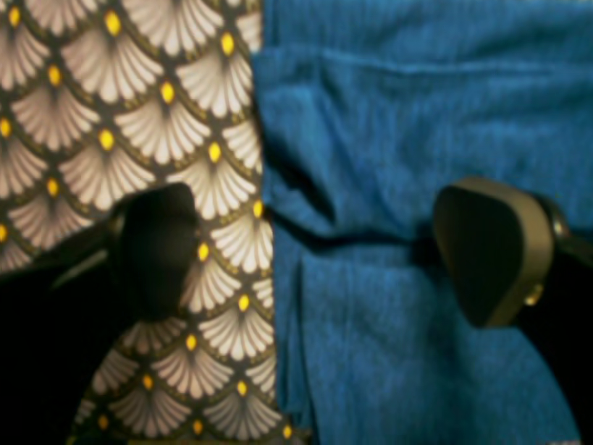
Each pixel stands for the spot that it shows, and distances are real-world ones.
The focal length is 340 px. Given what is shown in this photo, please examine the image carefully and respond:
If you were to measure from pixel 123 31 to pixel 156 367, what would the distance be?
13.1 centimetres

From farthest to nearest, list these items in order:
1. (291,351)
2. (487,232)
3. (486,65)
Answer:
1. (291,351)
2. (486,65)
3. (487,232)

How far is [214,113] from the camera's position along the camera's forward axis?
12.9 cm

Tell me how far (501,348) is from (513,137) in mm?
84

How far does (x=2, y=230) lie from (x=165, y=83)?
0.086 meters

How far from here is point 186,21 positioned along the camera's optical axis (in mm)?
124

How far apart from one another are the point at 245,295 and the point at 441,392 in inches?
3.59

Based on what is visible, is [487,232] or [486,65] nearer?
[487,232]

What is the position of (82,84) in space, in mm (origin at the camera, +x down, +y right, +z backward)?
(-50, -77, -128)

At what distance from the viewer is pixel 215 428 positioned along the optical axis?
0.150m

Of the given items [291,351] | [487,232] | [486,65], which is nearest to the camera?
[487,232]

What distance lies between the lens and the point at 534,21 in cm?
11.2

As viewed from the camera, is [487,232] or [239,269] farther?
[239,269]

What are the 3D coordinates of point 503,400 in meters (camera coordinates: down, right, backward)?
(0.076, 0.087, -0.134)

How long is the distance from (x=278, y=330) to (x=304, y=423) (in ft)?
0.138

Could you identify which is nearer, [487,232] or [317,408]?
[487,232]

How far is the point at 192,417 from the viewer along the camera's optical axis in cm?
14.9

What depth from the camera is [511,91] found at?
114 mm

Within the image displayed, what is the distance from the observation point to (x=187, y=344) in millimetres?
144

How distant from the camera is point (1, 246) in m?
0.139

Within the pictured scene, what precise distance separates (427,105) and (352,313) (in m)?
0.082

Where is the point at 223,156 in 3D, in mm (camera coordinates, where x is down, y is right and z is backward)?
(-25, -28, -131)

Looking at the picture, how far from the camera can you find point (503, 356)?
0.130 m
